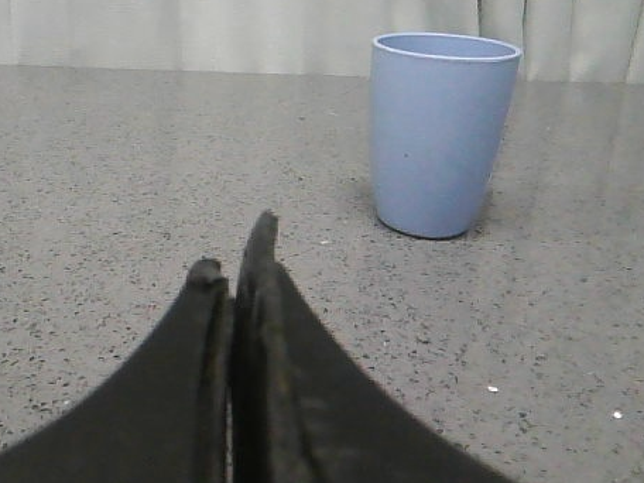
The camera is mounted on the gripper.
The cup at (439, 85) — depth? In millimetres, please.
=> 351 millimetres
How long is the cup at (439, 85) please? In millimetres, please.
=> 122 millimetres
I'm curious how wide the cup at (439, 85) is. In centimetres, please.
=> 6.7 centimetres
